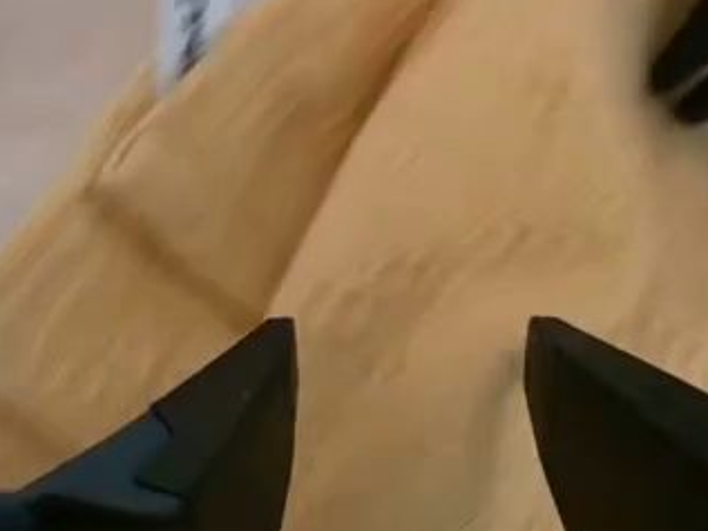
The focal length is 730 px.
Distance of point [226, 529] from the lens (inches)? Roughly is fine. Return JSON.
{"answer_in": 3}
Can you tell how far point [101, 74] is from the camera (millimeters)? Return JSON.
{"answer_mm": 162}
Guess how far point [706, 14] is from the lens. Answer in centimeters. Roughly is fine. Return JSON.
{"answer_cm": 17}
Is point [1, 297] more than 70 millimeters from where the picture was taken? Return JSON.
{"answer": true}
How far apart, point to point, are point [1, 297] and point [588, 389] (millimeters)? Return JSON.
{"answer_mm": 103}
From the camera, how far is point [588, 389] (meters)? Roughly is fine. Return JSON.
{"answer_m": 0.08}
